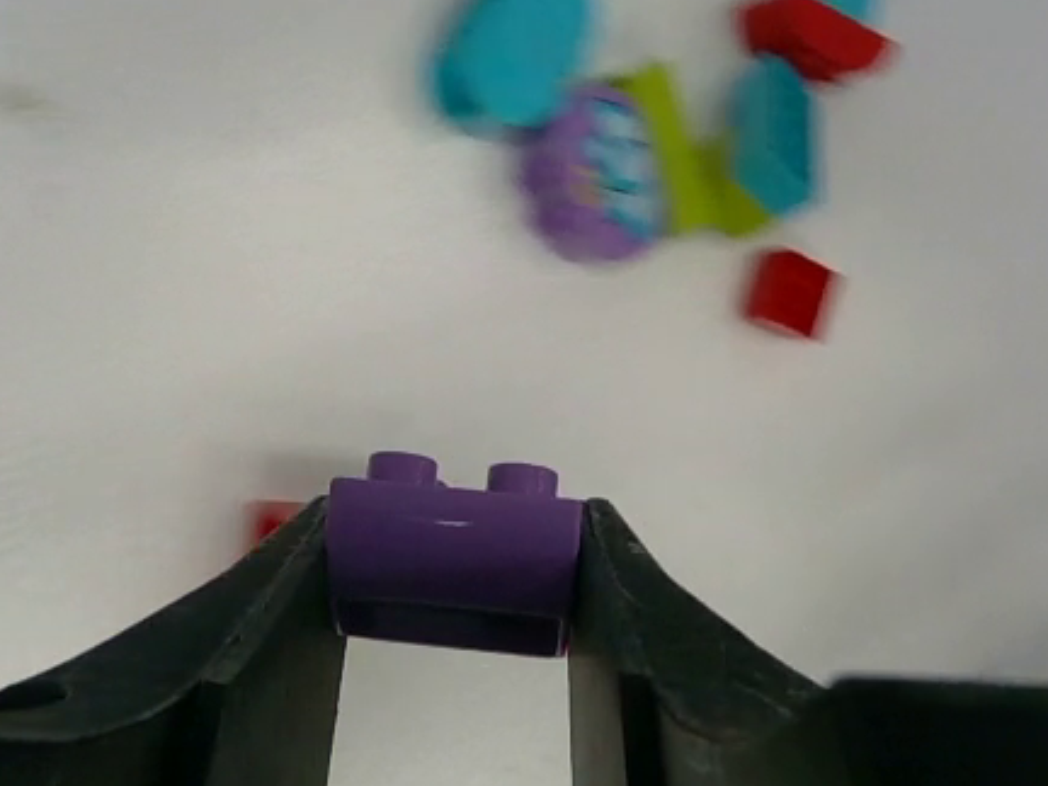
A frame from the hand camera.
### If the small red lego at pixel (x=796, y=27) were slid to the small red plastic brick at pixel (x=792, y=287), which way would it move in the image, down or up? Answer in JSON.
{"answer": "down"}

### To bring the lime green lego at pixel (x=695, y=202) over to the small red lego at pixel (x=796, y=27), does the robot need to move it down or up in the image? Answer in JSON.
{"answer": "up"}

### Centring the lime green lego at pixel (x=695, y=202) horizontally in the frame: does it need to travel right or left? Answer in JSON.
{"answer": "left"}

